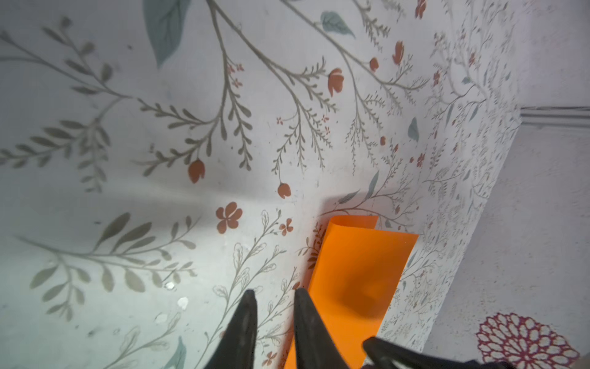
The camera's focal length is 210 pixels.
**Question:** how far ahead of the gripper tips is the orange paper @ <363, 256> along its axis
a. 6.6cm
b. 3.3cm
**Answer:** a. 6.6cm

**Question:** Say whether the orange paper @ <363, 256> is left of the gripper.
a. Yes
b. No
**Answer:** b. No

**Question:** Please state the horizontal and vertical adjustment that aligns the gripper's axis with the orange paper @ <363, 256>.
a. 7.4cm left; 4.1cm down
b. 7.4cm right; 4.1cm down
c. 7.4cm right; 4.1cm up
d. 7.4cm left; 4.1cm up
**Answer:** b. 7.4cm right; 4.1cm down

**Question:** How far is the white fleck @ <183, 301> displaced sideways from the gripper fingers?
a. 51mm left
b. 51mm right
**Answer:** a. 51mm left

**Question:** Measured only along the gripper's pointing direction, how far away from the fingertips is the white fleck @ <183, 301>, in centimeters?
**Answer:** 1.4cm

